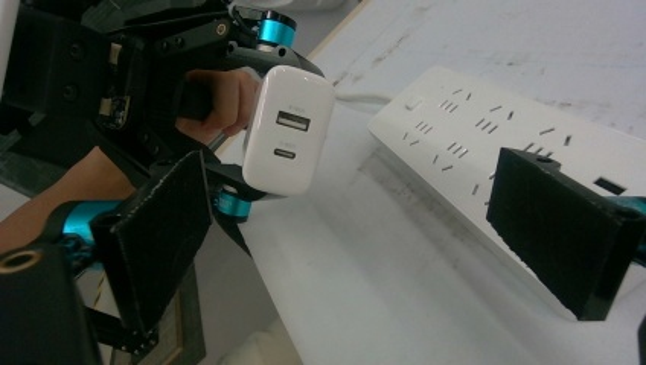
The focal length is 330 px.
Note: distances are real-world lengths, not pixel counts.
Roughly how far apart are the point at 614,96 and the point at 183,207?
270 mm

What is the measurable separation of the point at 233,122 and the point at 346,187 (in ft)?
0.45

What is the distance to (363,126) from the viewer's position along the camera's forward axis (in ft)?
1.20

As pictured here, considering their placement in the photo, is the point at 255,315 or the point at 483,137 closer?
the point at 483,137

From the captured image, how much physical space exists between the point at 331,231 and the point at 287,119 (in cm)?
19.0

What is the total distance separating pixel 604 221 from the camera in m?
0.06

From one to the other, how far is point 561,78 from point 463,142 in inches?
3.93

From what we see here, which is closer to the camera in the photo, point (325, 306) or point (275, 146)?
point (275, 146)

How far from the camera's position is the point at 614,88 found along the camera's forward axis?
0.22m

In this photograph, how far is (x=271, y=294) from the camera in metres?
0.30

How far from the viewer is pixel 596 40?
0.25m

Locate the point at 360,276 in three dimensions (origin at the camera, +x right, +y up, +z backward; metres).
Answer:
(0.029, -0.071, -0.251)

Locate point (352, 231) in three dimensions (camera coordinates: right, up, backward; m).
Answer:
(0.026, -0.043, -0.283)

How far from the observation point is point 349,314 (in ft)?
0.78

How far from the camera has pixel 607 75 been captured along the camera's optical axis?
22.8cm

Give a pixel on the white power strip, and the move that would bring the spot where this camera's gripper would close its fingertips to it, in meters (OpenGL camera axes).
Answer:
[488,143], offset (0.100, 0.032, -0.104)

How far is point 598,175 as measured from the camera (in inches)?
6.48

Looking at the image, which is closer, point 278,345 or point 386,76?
point 386,76
